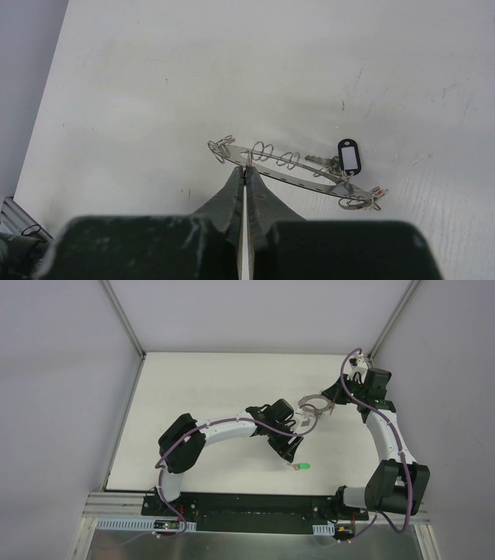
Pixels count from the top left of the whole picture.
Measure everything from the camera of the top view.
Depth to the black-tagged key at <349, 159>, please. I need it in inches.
11.7 in

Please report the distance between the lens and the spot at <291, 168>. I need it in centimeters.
33.2 cm

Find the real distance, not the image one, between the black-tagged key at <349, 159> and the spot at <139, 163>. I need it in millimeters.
372 mm

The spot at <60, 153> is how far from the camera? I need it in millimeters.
624 mm

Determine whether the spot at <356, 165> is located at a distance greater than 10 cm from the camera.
yes

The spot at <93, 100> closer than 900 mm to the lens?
yes

